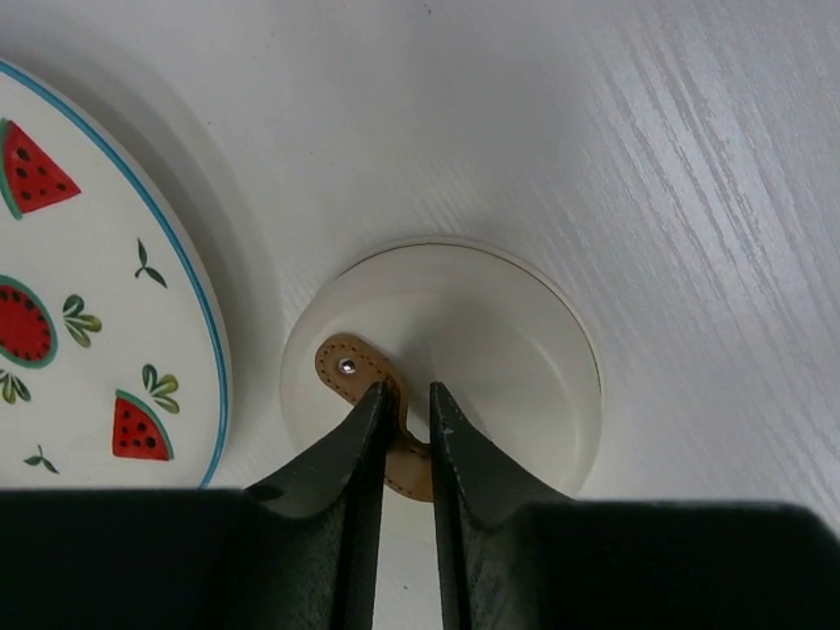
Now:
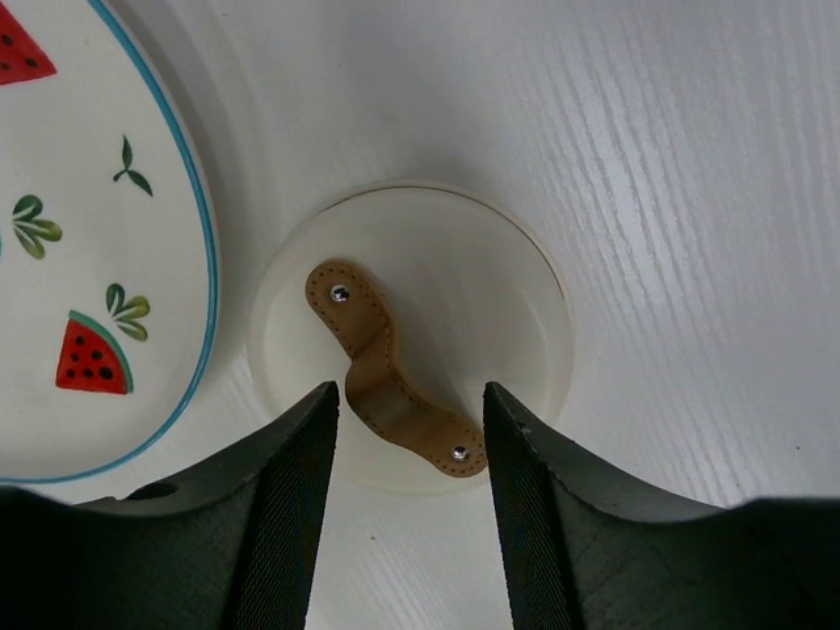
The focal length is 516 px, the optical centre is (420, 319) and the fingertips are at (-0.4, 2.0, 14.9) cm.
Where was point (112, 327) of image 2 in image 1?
[150, 402]
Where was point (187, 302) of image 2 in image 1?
[206, 378]
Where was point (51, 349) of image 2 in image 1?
[106, 423]
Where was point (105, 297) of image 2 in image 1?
[142, 376]
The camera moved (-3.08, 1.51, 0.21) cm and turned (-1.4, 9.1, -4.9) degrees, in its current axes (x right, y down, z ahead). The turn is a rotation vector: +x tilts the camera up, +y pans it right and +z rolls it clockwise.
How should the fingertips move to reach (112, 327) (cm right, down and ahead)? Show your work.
In image 1: (150, 402)
Lens distortion: small
With the camera's turn undone = (150, 402) rotated by (1.4, -9.1, 4.9) degrees = (30, 368)
Shift in x = 30 − 112 = -82 px
Pixels from centre = 30 − 420 = -390 px
Depth = (focal length × move right − pixels from centre × move ahead) / shift = (516 × (-3.08) − (-390) × 0.21) / (-82) = (-1589.28 − (-81.9)) / (-82) = -1507.38 / (-82) = 18.4 cm
Right of the camera = (x − centre x) × depth / focal length = (112 − 420) × 18.4 / 516 = -11.0 cm
Down from the camera = (y − centre y) × depth / focal length = (327 − 319) × 18.4 / 516 = 0.3 cm
Offset = (right, down, depth) − fingertips = (-11.0, 0.3, 18.4) − (-0.4, 2.0, 14.9) = (-10.6, -1.7, 3.5) cm
Between the fingers? no
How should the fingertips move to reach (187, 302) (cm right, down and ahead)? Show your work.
In image 1: (206, 378)
Lens distortion: small
With the camera's turn undone = (206, 378) rotated by (1.4, -9.1, 4.9) degrees = (99, 346)
Shift in x = 99 − 187 = -88 px
Pixels from centre = 99 − 420 = -321 px
Depth = (focal length × move right − pixels from centre × move ahead) / shift = (516 × (-3.08) − (-321) × 0.21) / (-88) = (-1589.28 − (-67.41)) / (-88) = -1521.87 / (-88) = 17.3 cm
Right of the camera = (x − centre x) × depth / focal length = (187 − 420) × 17.3 / 516 = -7.8 cm
Down from the camera = (y − centre y) × depth / focal length = (302 − 319) × 17.3 / 516 = -0.6 cm
Offset = (right, down, depth) − fingertips = (-7.8, -0.6, 17.3) − (-0.4, 2.0, 14.9) = (-7.4, -2.6, 2.4) cm
Between the fingers? no
